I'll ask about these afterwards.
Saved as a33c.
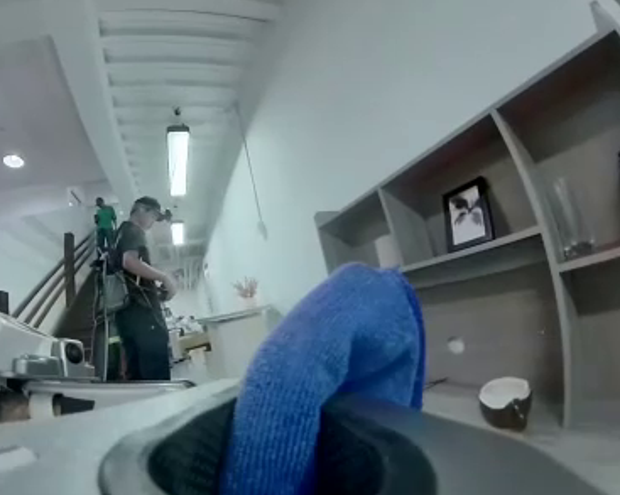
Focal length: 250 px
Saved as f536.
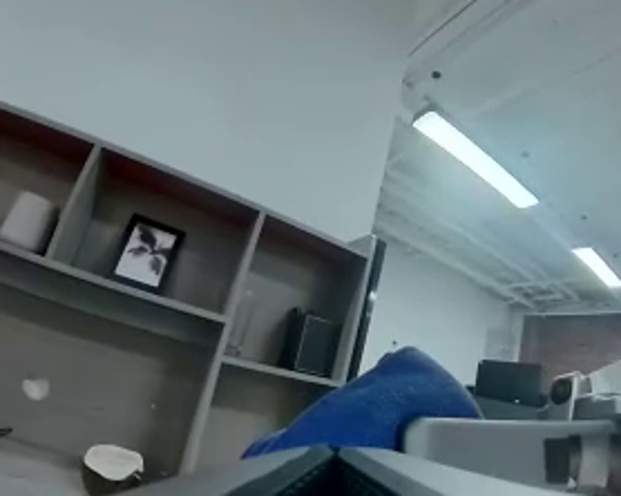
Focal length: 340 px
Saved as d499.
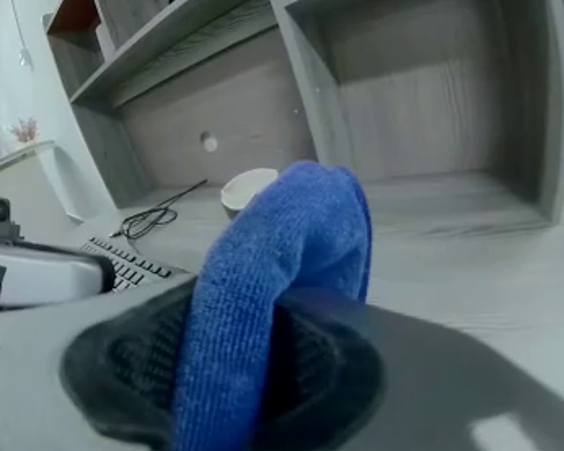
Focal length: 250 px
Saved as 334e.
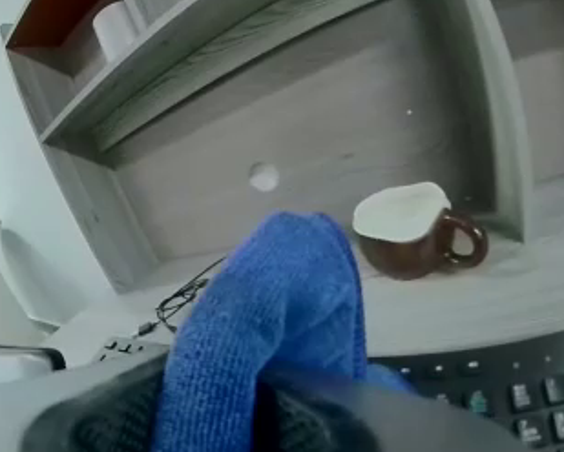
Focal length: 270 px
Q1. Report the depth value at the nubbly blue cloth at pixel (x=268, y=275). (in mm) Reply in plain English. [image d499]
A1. The distance from the camera to the nubbly blue cloth at pixel (x=268, y=275) comes out to 85 millimetres.

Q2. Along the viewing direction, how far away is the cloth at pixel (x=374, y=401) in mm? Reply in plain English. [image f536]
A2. The camera sees the cloth at pixel (x=374, y=401) at a depth of 145 millimetres.

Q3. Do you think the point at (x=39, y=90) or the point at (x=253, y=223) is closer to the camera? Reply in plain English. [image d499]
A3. Between the point at (x=39, y=90) and the point at (x=253, y=223), the one more in the foreground is the point at (x=253, y=223).

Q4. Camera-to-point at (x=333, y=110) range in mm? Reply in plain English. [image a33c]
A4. The depth at the point at (x=333, y=110) is 1030 millimetres.

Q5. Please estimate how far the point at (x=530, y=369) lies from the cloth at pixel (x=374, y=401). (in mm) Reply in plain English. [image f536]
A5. The actual distance between the point at (x=530, y=369) and the cloth at pixel (x=374, y=401) is close to 2893 millimetres.

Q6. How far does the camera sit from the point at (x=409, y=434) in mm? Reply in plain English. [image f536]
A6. Looking through the camera, the point at (x=409, y=434) is about 133 millimetres away.

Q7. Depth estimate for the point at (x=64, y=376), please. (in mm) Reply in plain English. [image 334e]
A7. Relative to the camera, the point at (x=64, y=376) sits at a depth of 61 millimetres.

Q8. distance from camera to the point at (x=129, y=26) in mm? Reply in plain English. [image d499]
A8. The depth of the point at (x=129, y=26) is 295 millimetres.

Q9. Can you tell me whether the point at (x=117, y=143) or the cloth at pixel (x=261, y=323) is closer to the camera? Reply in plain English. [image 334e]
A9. The point at (x=117, y=143) and the cloth at pixel (x=261, y=323) differ in depth, and the closer of them is the cloth at pixel (x=261, y=323).

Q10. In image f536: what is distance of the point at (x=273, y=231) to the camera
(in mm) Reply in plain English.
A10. The z-distance from the camera to the point at (x=273, y=231) is 706 millimetres.

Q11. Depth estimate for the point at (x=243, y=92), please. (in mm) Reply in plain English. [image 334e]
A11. Measured from the camera, the point at (x=243, y=92) is 387 millimetres away.

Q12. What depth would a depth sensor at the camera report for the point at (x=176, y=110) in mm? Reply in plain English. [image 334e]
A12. Seen from the camera, the point at (x=176, y=110) lies at a depth of 422 millimetres.

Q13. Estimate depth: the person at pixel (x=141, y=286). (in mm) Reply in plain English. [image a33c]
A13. Along the camera's viewing axis, the person at pixel (x=141, y=286) is 1242 millimetres out.

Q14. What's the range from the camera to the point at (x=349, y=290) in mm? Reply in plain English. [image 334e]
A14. The estimated depth of the point at (x=349, y=290) from the camera is 114 millimetres.

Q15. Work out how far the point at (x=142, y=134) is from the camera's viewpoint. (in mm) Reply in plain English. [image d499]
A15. The distance between the lens and the point at (x=142, y=134) is 584 millimetres.

